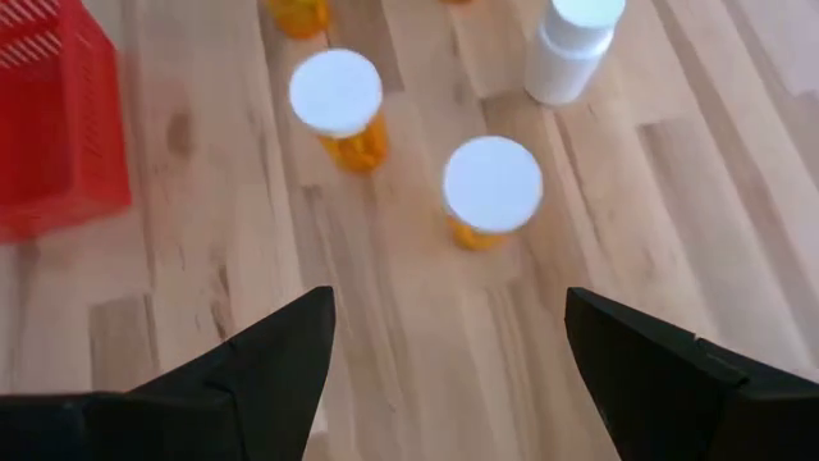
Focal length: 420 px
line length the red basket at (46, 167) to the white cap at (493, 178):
29.2 centimetres
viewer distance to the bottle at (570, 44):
20.8 centimetres
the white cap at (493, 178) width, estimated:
4.4 centimetres
